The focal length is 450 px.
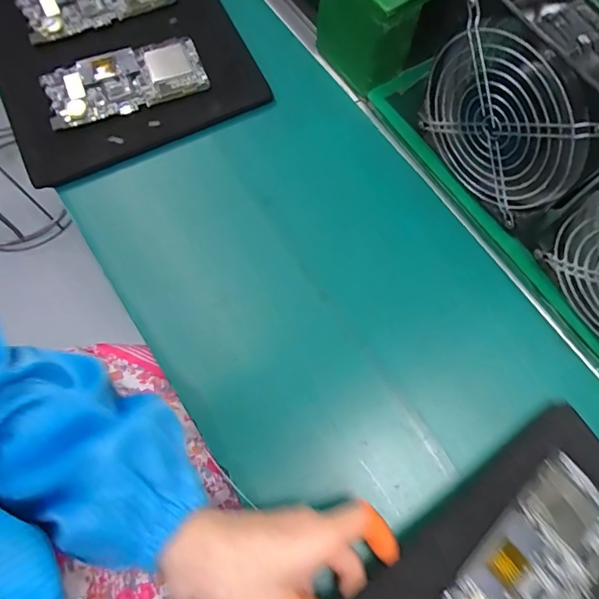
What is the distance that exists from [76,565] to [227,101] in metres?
0.421

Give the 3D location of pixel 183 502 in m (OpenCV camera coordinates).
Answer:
(-0.074, 0.130, 0.289)

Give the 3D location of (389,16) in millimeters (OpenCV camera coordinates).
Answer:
(73, -228, 362)

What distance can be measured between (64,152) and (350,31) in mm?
299

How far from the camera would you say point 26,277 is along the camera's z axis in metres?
1.327

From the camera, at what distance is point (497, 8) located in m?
0.286

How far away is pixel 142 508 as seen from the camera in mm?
270

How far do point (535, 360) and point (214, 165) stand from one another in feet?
1.862

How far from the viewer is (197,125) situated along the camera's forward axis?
1.515ft

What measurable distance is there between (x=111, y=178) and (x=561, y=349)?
0.677m

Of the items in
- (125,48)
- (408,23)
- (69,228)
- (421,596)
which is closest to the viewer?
(421,596)

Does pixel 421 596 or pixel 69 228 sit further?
pixel 69 228

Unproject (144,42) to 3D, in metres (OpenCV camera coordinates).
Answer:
(-0.165, -0.273, 0.476)

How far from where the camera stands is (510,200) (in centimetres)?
37.1

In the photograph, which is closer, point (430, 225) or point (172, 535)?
point (172, 535)

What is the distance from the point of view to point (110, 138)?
1.479ft

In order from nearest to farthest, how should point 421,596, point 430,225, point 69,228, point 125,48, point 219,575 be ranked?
point 219,575
point 421,596
point 125,48
point 430,225
point 69,228

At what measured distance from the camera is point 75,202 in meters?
0.476

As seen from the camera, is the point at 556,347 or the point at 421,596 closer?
the point at 421,596

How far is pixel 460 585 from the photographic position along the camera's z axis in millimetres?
302

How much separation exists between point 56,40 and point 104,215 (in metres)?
0.195

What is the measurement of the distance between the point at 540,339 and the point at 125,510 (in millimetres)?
651

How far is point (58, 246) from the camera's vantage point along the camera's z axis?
1281 millimetres
